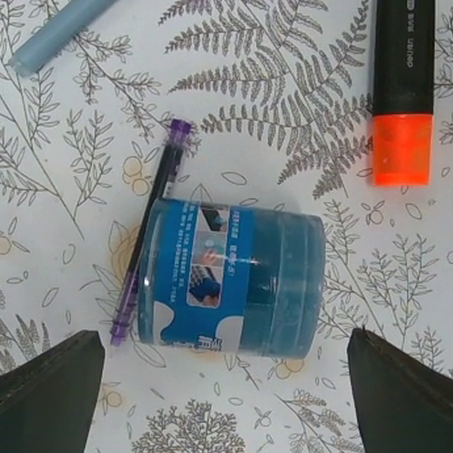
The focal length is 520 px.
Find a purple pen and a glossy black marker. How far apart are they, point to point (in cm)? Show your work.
Purple pen: at (180, 130), depth ≈ 24.0 cm
Glossy black marker: at (405, 29), depth ≈ 22.5 cm
Difference across the image ≈ 10.8 cm
Depth difference = 24.0 − 22.5 = 1.5 cm
Straight-line distance = √(difference across the image² + depth difference²) = √(10.8² + 1.5²) = 10.9 cm
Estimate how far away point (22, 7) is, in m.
0.23
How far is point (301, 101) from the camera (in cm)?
24.4
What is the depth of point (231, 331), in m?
0.20
